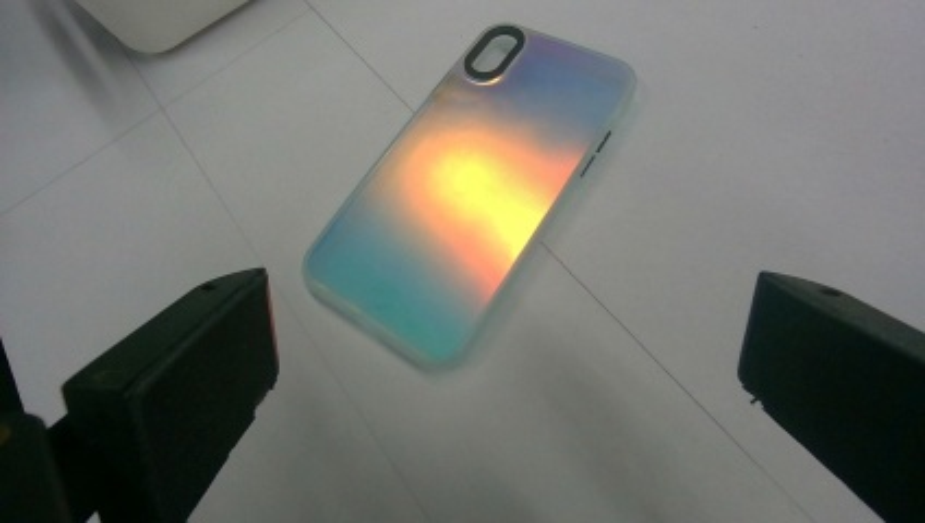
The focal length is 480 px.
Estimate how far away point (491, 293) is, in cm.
16.8
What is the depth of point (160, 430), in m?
0.060
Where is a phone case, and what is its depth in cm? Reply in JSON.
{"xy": [470, 197], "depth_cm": 18.3}
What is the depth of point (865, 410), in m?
0.068
